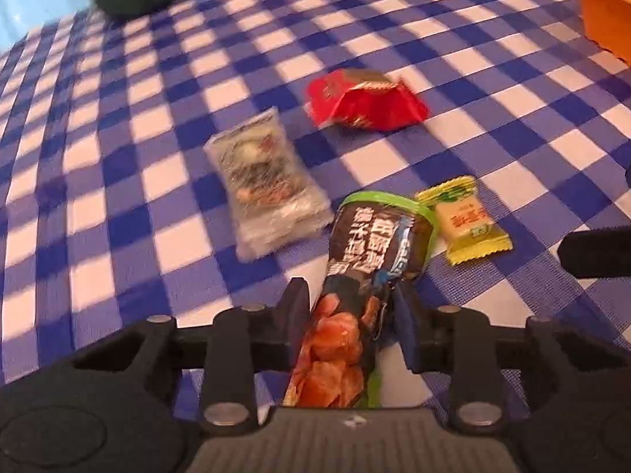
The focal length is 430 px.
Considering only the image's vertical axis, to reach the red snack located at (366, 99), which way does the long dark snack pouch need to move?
up

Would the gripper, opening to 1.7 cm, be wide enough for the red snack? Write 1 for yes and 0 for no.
0

